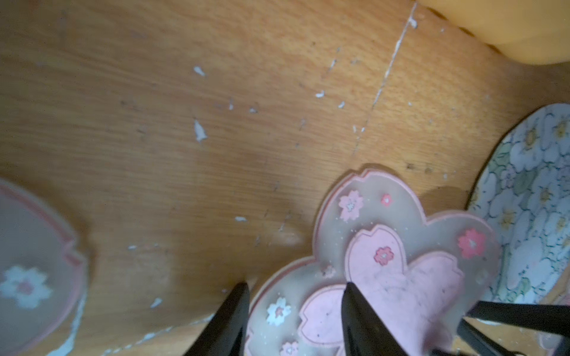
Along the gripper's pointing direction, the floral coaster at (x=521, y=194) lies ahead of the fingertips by 7 centimeters.
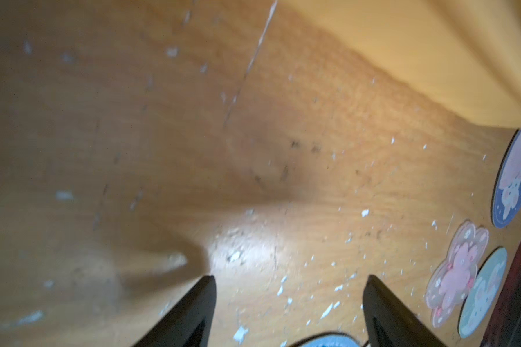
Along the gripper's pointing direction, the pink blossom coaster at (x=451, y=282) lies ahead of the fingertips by 12 centimeters.
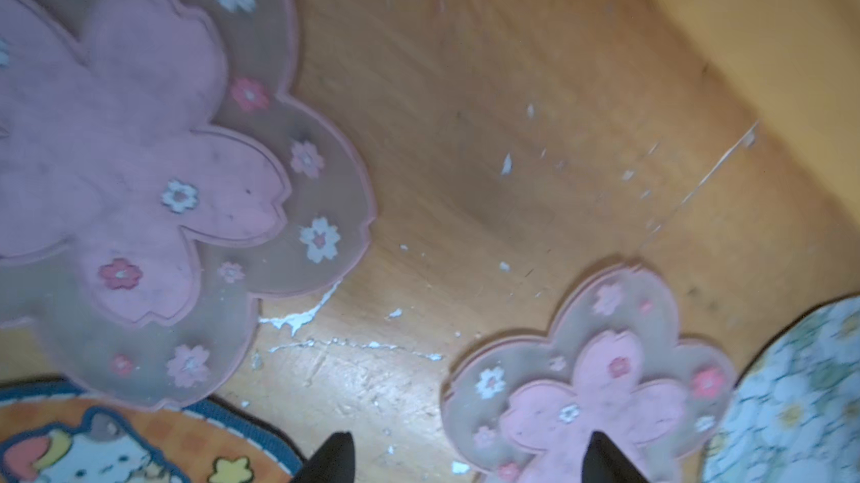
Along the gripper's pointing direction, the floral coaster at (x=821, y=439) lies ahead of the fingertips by 8 centimeters.
